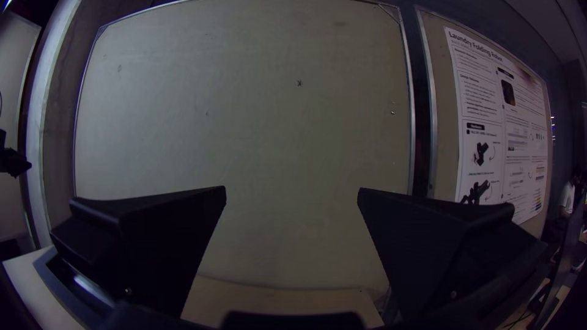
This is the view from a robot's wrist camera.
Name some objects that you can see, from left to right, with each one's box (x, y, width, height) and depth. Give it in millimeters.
beige bulletin board: [74, 0, 339, 298]; 623 mm
beige bulletin board: [418, 9, 134, 228]; 584 mm

